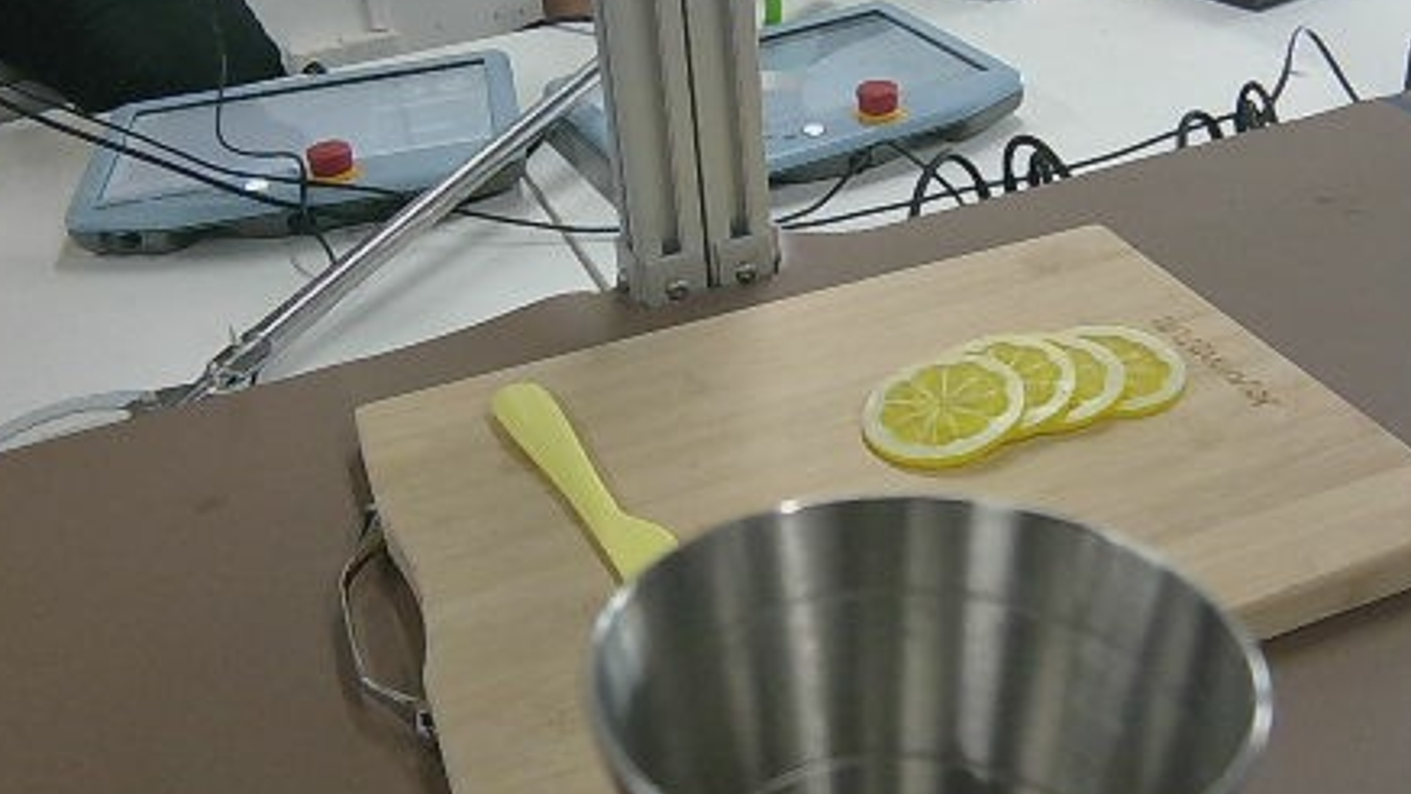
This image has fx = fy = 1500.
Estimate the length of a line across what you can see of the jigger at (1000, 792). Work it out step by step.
Real size ≈ 5.0 cm
Endpoints: (621, 792), (1235, 792)
Apparent size = 1235 - 621 = 614 px
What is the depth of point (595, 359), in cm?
59.0
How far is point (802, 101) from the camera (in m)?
1.055
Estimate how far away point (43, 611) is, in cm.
50.5
